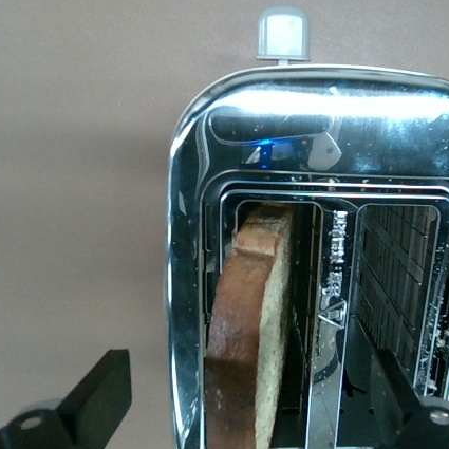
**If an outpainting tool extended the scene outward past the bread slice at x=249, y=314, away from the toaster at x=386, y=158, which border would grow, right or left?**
left

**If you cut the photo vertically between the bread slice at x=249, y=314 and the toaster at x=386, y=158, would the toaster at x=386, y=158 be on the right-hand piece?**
yes

